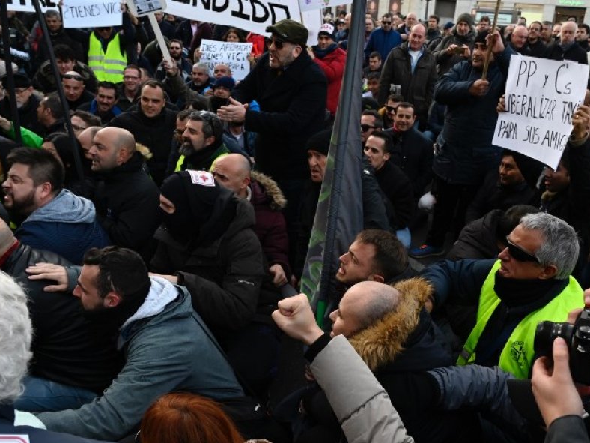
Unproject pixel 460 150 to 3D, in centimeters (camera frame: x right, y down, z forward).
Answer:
(142, -61, 539)

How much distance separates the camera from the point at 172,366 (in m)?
2.37

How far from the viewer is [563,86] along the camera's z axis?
13.2 ft

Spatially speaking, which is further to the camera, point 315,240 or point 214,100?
point 214,100

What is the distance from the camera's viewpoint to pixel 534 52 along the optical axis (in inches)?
337

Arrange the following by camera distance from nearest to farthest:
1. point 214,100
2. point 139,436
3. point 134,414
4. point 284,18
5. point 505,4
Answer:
1. point 139,436
2. point 134,414
3. point 284,18
4. point 214,100
5. point 505,4

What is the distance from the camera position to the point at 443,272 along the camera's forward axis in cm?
294

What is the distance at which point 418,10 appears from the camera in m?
29.1

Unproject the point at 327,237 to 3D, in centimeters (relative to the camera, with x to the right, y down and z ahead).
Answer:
(16, 8, 301)

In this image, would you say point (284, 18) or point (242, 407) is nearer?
point (242, 407)

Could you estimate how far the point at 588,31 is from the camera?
1235 cm

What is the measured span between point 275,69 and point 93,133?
138cm

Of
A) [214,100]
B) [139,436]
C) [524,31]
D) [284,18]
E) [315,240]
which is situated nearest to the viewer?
[139,436]

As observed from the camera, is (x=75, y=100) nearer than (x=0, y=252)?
No

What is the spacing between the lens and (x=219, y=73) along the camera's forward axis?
21.8 ft

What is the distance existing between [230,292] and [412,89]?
5938 millimetres

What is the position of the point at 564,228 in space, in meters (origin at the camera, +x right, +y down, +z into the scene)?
(1.12, 0.03, 2.63)

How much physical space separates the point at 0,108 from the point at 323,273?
4.41 m

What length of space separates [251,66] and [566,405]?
23.5 ft

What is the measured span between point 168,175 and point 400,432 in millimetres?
3726

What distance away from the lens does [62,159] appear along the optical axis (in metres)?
4.32

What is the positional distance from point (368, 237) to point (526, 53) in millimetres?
6360

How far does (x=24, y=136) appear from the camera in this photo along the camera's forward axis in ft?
16.2
